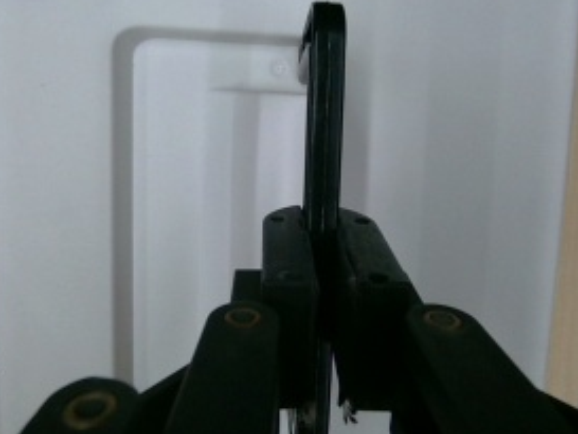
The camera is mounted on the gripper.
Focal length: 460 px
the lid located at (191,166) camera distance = 115 mm
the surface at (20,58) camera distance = 97 mm
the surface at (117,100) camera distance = 106 mm
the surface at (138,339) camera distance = 120 mm
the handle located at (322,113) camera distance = 88 mm
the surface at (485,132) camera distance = 127 mm
